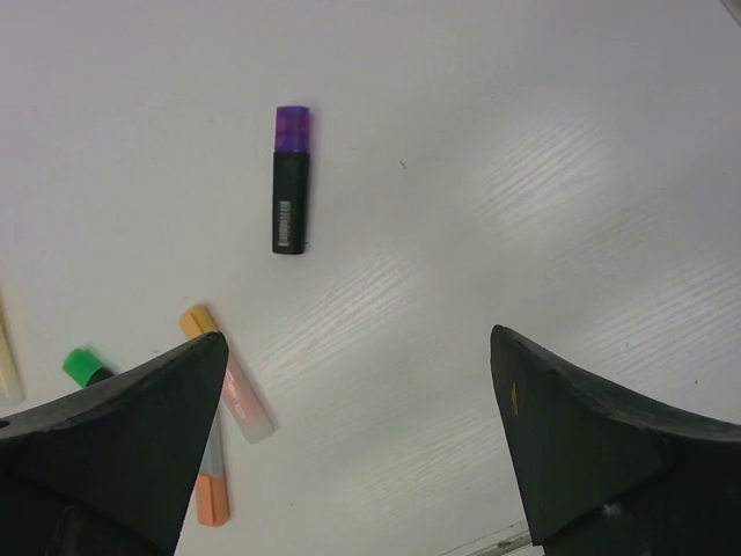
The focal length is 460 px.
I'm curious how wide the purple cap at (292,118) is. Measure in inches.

Looks like 0.9 inches.

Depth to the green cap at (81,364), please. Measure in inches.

It's roughly 15.7 inches from the lens.

